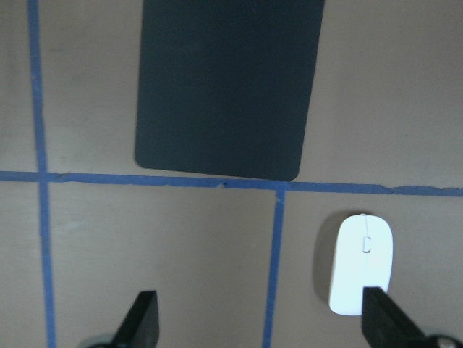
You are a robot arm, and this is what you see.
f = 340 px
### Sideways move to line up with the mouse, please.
11.8 cm right

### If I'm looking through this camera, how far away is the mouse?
33.8 cm

